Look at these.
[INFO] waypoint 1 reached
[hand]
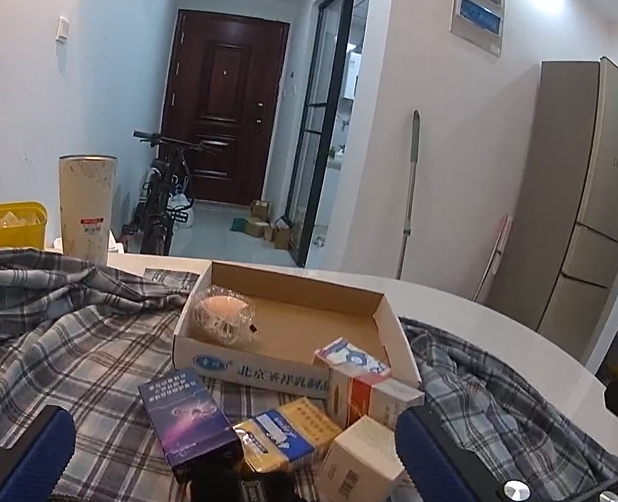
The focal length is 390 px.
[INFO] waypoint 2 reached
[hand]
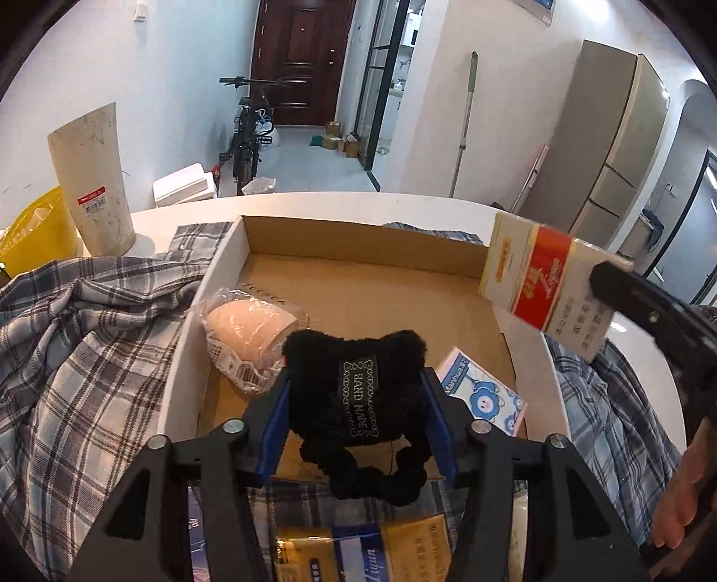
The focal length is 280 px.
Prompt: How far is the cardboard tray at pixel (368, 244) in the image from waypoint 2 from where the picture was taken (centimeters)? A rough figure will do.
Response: 23 cm

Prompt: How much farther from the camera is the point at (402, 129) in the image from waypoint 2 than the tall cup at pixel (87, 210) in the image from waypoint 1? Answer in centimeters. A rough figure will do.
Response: 87 cm

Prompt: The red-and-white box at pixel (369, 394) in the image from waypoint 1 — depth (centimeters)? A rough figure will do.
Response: 28 cm

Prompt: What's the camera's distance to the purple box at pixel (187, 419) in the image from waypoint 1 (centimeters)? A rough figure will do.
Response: 24 cm

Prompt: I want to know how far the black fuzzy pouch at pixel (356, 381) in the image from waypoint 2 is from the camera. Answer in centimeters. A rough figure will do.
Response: 10 cm

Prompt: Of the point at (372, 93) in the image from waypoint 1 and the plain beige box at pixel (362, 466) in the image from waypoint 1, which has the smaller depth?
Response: the plain beige box at pixel (362, 466) in the image from waypoint 1

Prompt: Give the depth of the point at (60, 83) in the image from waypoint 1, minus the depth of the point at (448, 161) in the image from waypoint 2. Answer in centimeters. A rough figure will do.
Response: -19 cm

